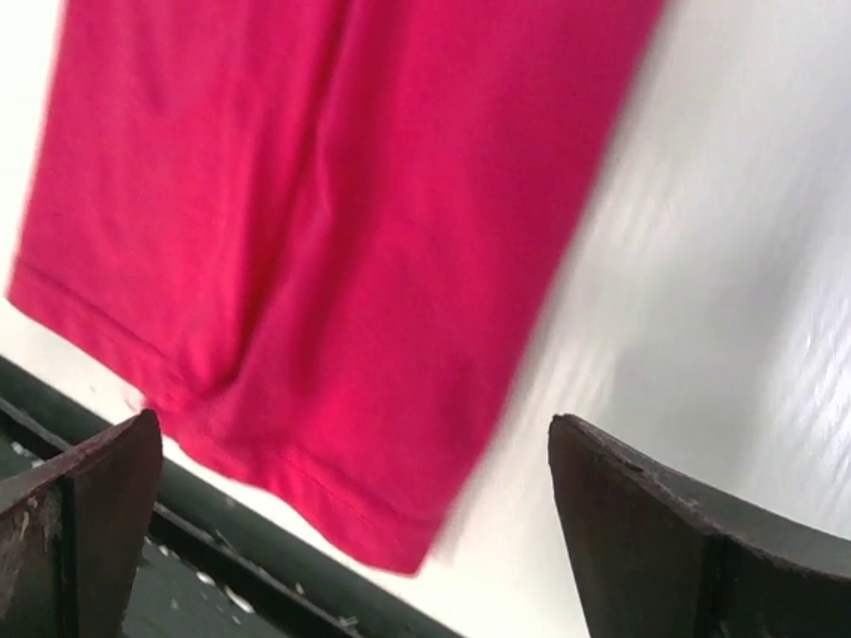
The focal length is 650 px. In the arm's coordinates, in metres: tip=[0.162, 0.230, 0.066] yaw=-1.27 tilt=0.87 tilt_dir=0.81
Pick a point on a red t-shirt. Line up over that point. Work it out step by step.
Red t-shirt: pixel (329, 132)
Where the gripper would land: (446, 383)
Offset right in the image ≈ -0.034 m
Offset up in the image ≈ 0.075 m
Image right, in the arm's axes = (cos(yaw), sin(yaw)) = (cos(-1.27), sin(-1.27)) = (0.296, -0.955)
Image up, in the arm's axes = (-sin(yaw), cos(yaw)) = (0.955, 0.296)
Move = offset right × image right + offset up × image up = -0.034 × (0.296, -0.955) + 0.075 × (0.955, 0.296) = (0.062, 0.055) m
Goal = tip + move = (0.162, 0.230) + (0.062, 0.055) = (0.224, 0.285) m
Distance to move = √(0.062² + 0.055²) = 0.083 m
Lined up before moving (within 0.02 m)? 0.083 ≥ 0.02, so no
